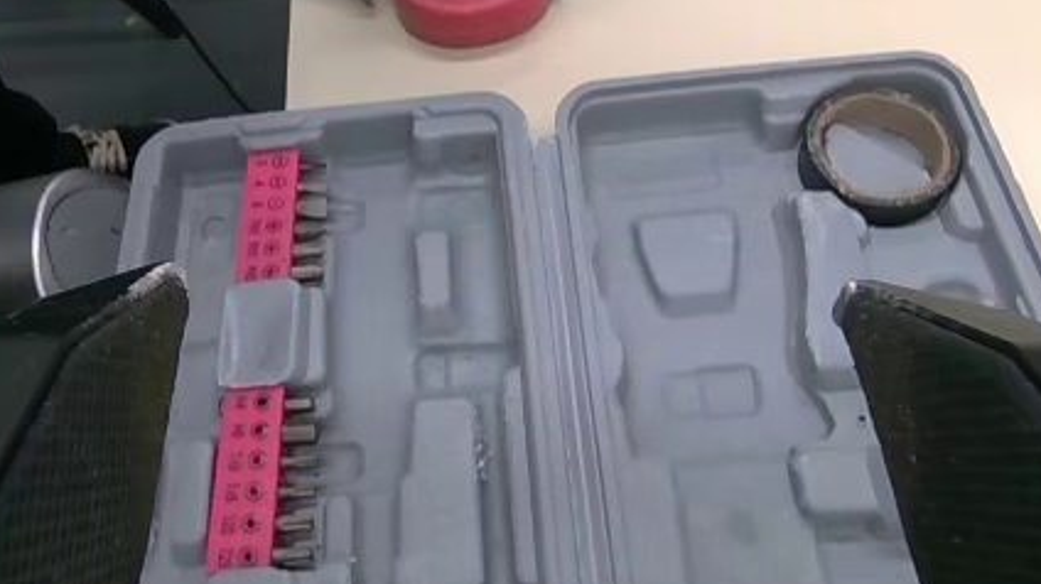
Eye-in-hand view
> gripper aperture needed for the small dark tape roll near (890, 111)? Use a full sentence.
The estimated width of the small dark tape roll near (890, 111) is 42 millimeters.
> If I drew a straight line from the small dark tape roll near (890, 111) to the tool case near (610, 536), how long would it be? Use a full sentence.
The tool case near (610, 536) lies at a distance from the small dark tape roll near (890, 111) of about 151 millimeters.
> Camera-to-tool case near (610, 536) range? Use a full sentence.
The tool case near (610, 536) has a depth from the camera of 219 millimeters.
